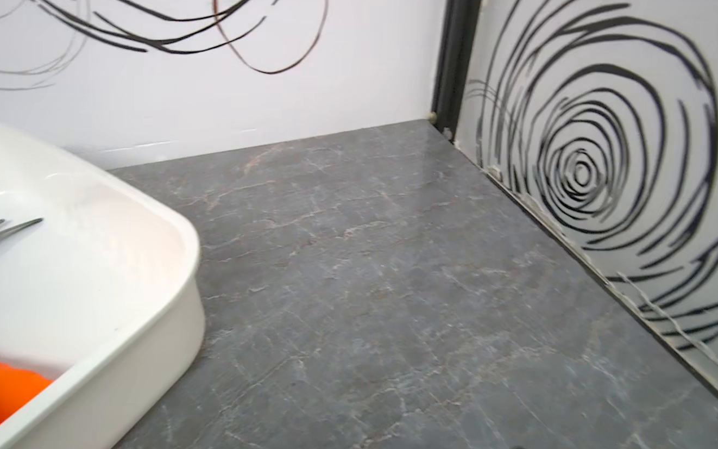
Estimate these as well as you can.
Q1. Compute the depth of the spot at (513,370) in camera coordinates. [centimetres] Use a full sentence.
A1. Relative to the camera, the spot at (513,370) sits at a depth of 21.7 cm.

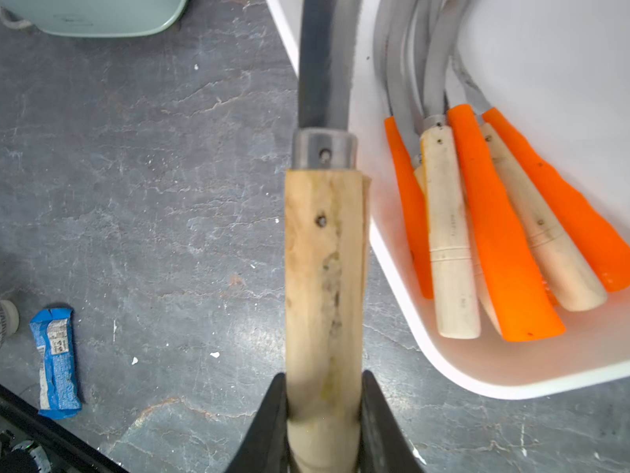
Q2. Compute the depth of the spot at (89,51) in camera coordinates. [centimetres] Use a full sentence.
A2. Relative to the camera, the spot at (89,51) sits at a depth of 32.9 cm.

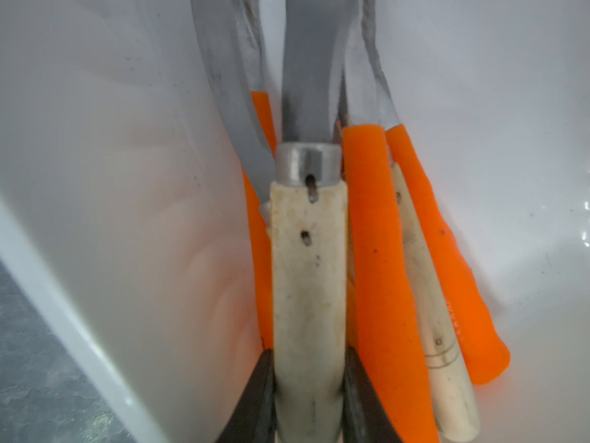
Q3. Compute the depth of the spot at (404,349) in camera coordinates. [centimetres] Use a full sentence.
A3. Relative to the camera, the spot at (404,349) sits at a depth of 8.0 cm.

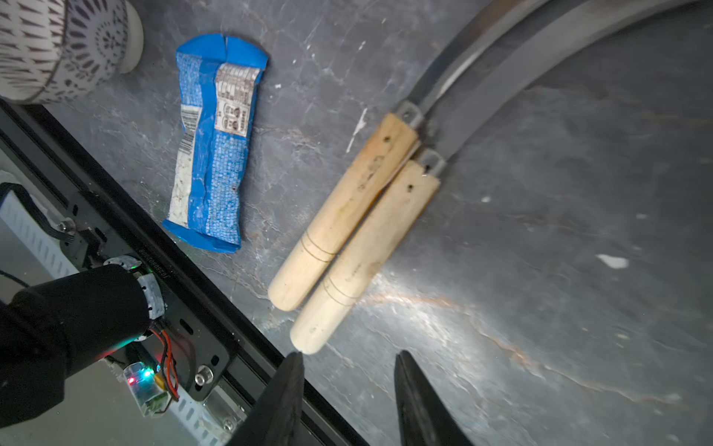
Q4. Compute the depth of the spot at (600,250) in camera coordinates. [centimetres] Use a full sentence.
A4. Relative to the camera, the spot at (600,250) sits at a depth of 12.4 cm.

